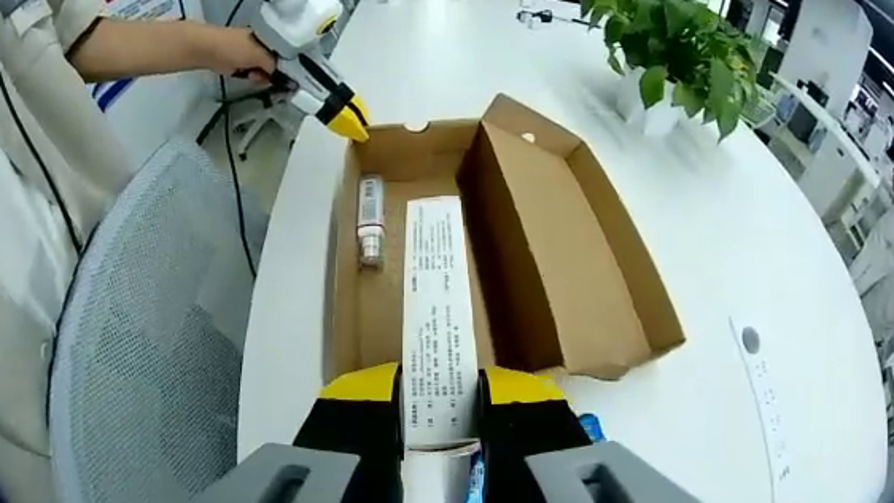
Exceeds 4.4 cm in width: the white carton at [439, 319]? (Y/N)
N.

